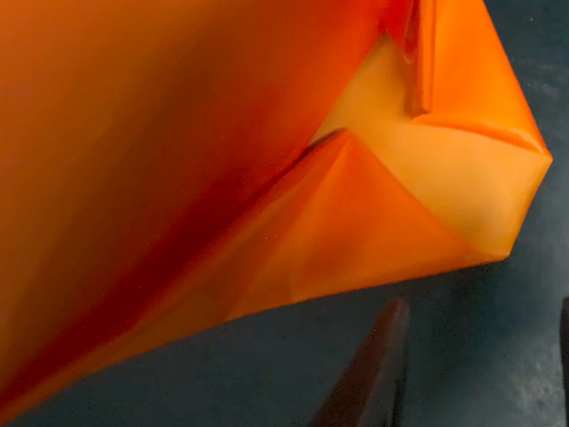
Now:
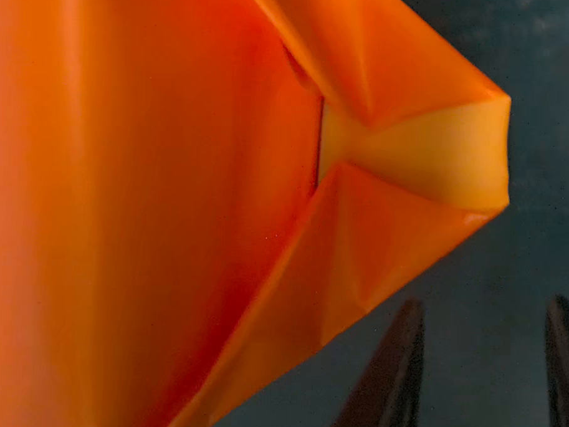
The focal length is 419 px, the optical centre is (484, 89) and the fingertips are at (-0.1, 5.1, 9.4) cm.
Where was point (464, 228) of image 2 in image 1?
[457, 261]
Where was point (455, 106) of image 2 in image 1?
[496, 140]
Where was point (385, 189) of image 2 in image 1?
[389, 183]
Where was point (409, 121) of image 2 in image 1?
[449, 130]
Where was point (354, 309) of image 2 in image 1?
[282, 292]
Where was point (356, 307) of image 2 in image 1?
[286, 291]
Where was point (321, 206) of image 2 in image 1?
[329, 168]
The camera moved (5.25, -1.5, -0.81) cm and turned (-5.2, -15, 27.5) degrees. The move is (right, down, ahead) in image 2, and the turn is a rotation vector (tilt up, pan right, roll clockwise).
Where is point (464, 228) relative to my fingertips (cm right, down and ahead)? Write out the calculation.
Match in image 1: (457, 261)
Lens distortion: small
Without the rotation = (457, 261) rotated by (5.2, 15, -27.5) degrees = (638, 192)
Shift in x = 638 - 464 = 174 px
Pixels from centre = 638 - 484 = 154 px
Depth = (focal length × move right - pixels from centre × move ahead) / shift = (419 × 5.25 - 154 × (-0.81)) / 174 = (2199.75 - (-124.74)) / 174 = 2324.49 / 174 = 13.4 cm
Right of the camera ≈ -0.6 cm
Down from the camera ≈ 4.1 cm
From the fingertips = (right, down, depth) - fingertips = (-0.6, 4.1, 13.4) - (-0.1, 5.1, 9.4) = (-0.5, -1.0, 4.0) cm
If I closed now, would that point be between the fingertips? no
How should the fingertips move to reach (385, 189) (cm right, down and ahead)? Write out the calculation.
Match in image 1: (389, 183)
Lens distortion: small
Without the rotation = (389, 183) rotated by (5.2, 15, -27.5) degrees = (540, 151)
Shift in x = 540 - 385 = 155 px
Pixels from centre = 540 - 484 = 56 px
Depth = (focal length × move right - pixels from centre × move ahead) / shift = (419 × 5.25 - 56 × (-0.81)) / 155 = (2199.75 - (-45.36)) / 155 = 2245.11 / 155 = 14.5 cm
Right of the camera ≈ -3.4 cm
Down from the camera ≈ 3.2 cm
From the fingertips = (right, down, depth) - fingertips = (-3.4, 3.2, 14.5) - (-0.1, 5.1, 9.4) = (-3.3, -1.9, 5.1) cm
If I closed now, would that point be between the fingertips? no
